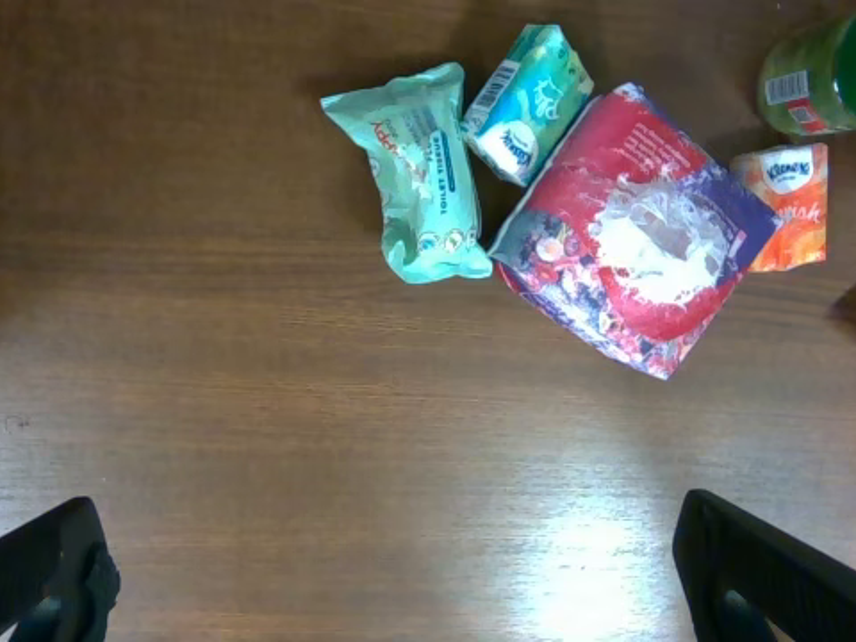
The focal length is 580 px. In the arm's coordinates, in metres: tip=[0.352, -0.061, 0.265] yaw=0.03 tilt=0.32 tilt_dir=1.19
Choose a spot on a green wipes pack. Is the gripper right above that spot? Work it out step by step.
Green wipes pack: pixel (398, 118)
Going straight down, the gripper lands at: (332, 306)
Error right in the image ≈ 0.035 m
Error up in the image ≈ 0.108 m
Image right, in the arm's axes = (cos(yaw), sin(yaw)) = (cos(0.03), sin(0.03)) = (1.000, 0.030)
Image up, in the arm's axes = (-sin(yaw), cos(yaw)) = (-0.030, 1.000)
Move = error right × image right + error up × image up = 0.035 × (1.000, 0.030) + 0.108 × (-0.030, 1.000) = (0.032, 0.109) m
Goal = tip + move = (0.352, -0.061) + (0.032, 0.109) = (0.384, 0.048) m
Length of the move = √(0.032² + 0.109²) = 0.114 m
Lined up (within 0.02 m)? 0.114 ≥ 0.02, so no
